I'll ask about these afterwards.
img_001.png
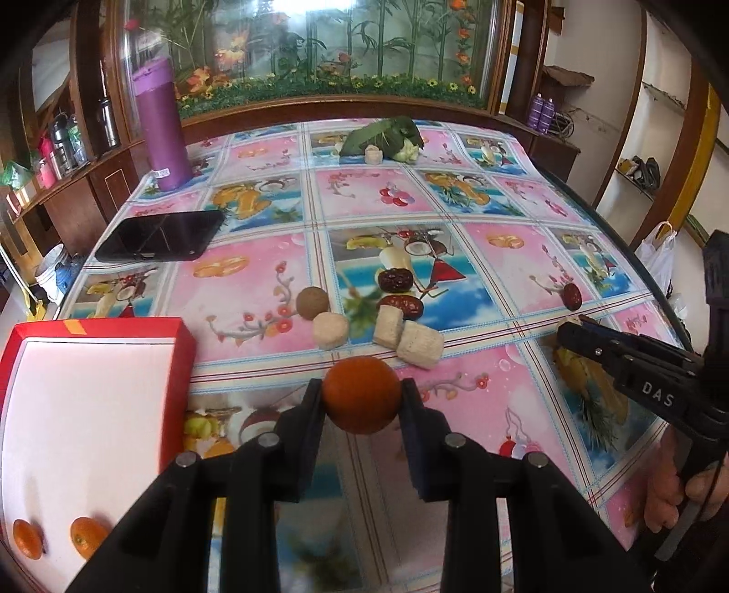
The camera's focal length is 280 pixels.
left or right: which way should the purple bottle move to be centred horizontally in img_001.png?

Right

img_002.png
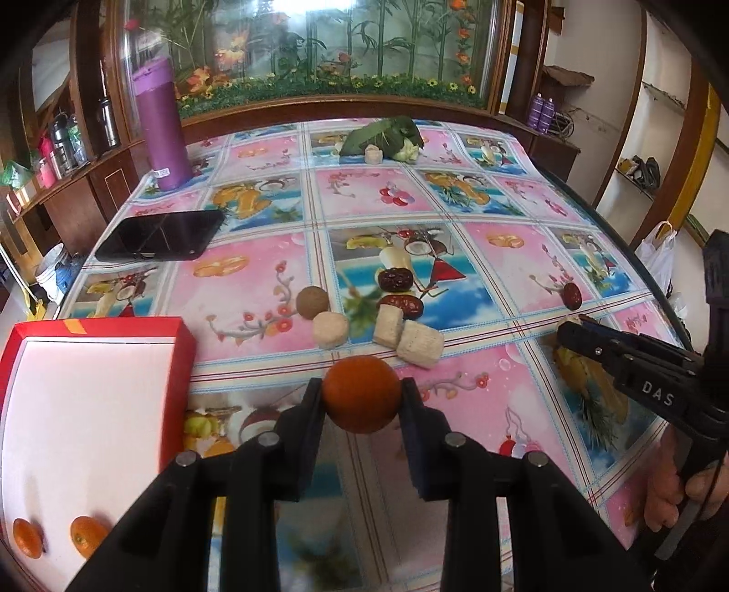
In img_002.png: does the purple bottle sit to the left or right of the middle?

Left

